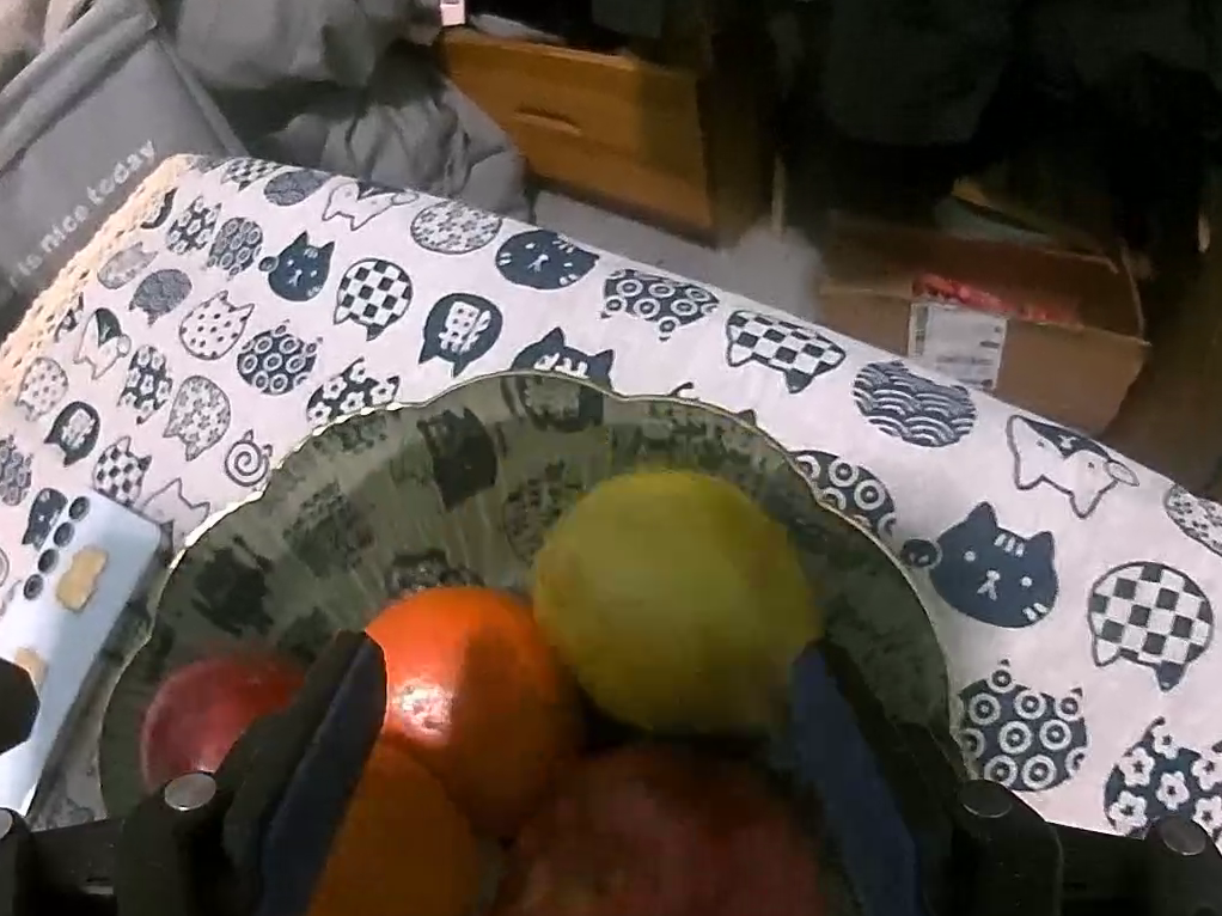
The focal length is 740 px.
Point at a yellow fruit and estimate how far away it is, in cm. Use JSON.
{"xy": [671, 587], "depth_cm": 14.7}
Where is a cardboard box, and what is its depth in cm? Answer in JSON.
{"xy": [1063, 360], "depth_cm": 46.5}
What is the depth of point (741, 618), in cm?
14.3
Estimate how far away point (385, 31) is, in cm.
60.7
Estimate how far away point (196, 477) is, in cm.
28.8
